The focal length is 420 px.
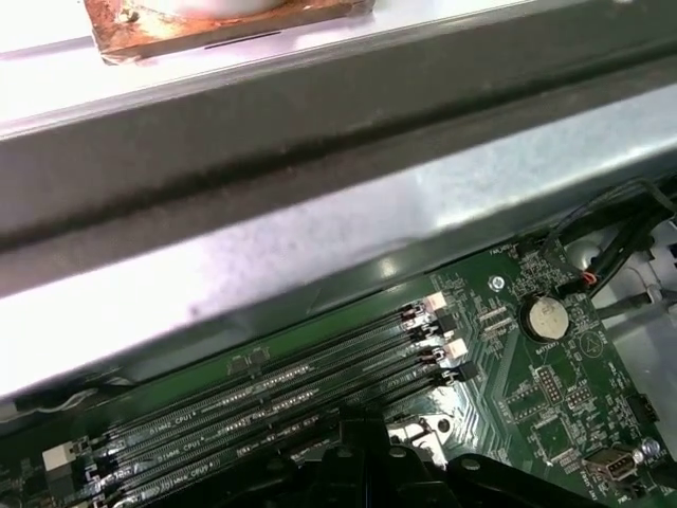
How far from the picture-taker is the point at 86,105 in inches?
8.31

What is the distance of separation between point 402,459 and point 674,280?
0.212 metres

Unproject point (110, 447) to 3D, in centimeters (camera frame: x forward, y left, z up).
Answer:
(15.5, 8.4, -7.0)

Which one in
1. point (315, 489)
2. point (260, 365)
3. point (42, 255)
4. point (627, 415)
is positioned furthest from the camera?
point (627, 415)

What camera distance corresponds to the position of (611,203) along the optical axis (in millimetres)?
239

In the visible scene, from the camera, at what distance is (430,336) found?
0.177 m

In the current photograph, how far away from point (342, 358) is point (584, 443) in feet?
0.382

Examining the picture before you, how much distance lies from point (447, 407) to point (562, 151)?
0.527ft

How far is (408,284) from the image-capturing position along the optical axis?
0.190 m

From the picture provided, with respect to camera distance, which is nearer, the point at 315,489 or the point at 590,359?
the point at 315,489

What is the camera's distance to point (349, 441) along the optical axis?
4.57 inches

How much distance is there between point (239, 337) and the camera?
167 mm

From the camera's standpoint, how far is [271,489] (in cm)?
9.1

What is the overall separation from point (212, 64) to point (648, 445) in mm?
287

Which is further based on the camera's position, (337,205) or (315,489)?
(315,489)

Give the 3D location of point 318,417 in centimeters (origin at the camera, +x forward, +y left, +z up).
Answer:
(17.0, 0.7, -6.5)

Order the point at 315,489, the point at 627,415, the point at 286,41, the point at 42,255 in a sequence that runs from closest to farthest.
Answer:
the point at 42,255 → the point at 315,489 → the point at 627,415 → the point at 286,41

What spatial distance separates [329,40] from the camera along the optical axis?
24.4 cm

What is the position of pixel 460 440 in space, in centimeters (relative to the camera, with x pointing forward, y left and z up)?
(17.8, -5.3, -7.8)

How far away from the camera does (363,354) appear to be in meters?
0.179

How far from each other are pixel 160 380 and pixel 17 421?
0.047m

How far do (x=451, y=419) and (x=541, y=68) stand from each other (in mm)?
166

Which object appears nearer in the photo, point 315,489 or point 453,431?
point 315,489
